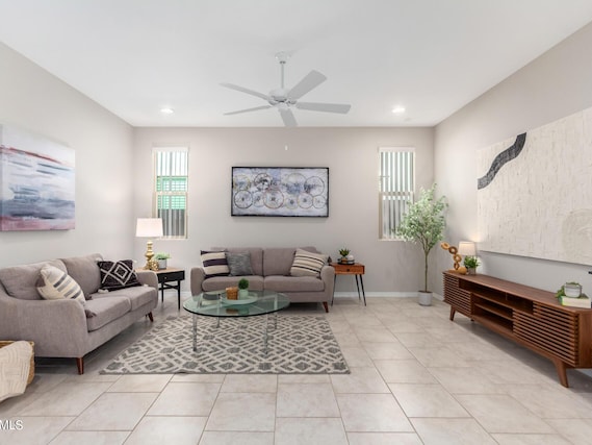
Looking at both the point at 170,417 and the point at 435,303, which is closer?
the point at 170,417

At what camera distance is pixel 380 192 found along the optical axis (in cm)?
562

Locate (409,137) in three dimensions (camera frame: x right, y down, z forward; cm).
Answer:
(201, -152, 565)

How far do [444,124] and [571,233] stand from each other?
9.58 feet

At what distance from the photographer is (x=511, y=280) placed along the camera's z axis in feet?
12.1

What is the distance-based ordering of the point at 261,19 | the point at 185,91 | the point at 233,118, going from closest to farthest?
the point at 261,19 < the point at 185,91 < the point at 233,118

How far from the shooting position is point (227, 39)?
285 cm

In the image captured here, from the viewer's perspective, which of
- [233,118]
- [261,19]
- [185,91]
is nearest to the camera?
[261,19]

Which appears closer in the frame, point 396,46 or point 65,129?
point 396,46

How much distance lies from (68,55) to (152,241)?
3016 millimetres

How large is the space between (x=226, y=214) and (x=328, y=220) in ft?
5.92

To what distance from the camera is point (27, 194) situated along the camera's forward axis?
3.07 m

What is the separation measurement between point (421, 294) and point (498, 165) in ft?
7.26

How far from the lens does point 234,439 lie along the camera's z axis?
6.12 ft

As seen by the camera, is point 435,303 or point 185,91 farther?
point 435,303

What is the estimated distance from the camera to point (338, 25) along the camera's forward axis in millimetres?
2686

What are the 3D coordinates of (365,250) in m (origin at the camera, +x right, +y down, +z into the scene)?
(1.22, 0.49, 5.55)

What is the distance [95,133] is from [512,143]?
17.6 feet

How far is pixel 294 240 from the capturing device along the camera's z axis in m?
5.50

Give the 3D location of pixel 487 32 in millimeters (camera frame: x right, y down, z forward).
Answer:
(1686, -1673, 2836)

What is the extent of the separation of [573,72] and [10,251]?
18.1 feet

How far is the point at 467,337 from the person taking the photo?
3.68 m

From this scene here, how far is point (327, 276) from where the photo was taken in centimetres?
458
